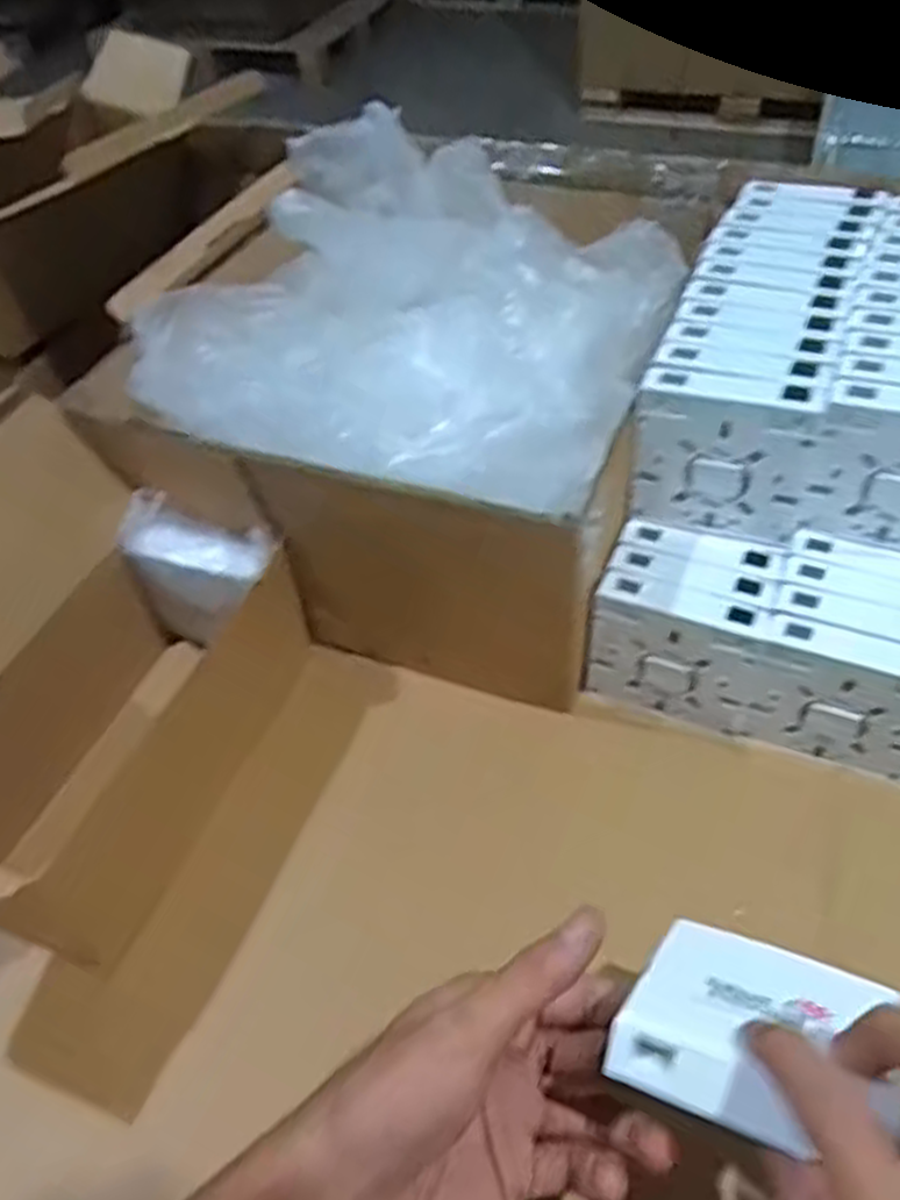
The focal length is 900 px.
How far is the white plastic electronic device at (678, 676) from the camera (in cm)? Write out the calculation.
Endpoints: (584, 667), (745, 715)
Real size ≈ 9.2 cm
Size in the image = sqrt((745 - 584)^2 + (715 - 667)^2) = 168 px
Depth = focal length * real size / size in the image = 900 * 9.2 / 168 = 49.3 cm
